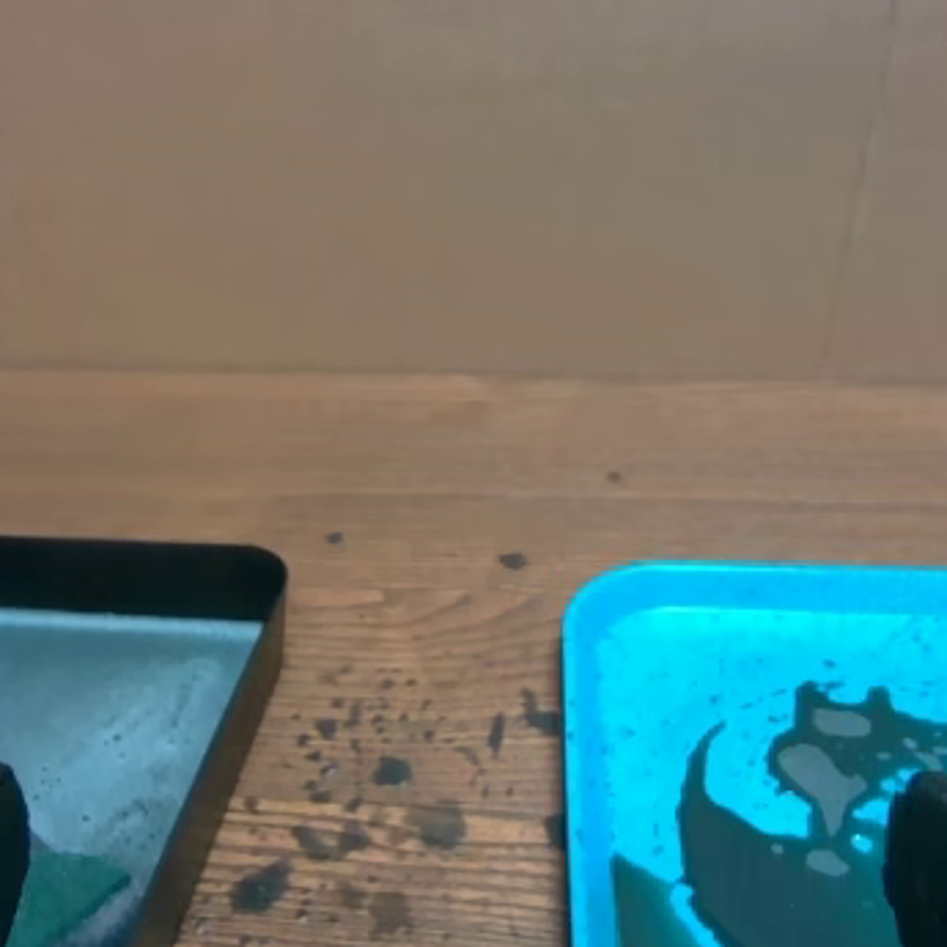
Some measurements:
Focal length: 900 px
Robot, how far are your fingertips from the rough green sponge seen at [75, 882]? A rough figure will do.
=> 8 inches
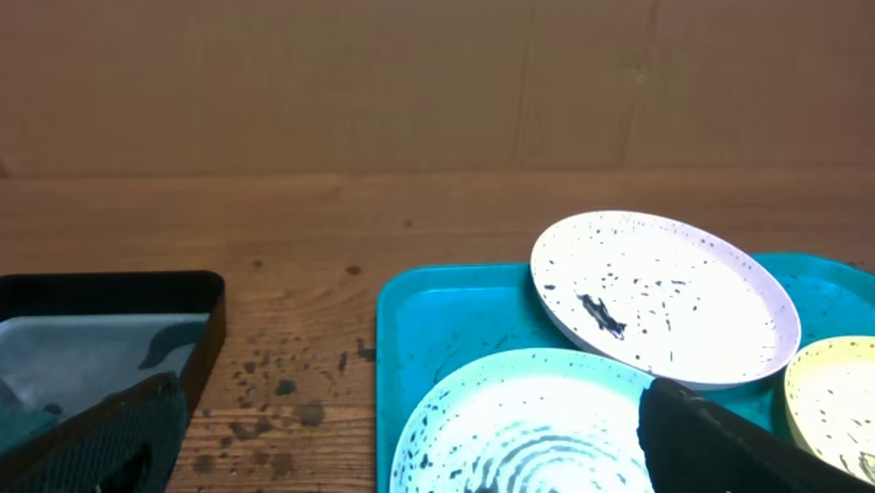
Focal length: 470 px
Robot, how far are your fingertips from the tray seen at [461, 311]? A rough figure will do.
=> 11 inches
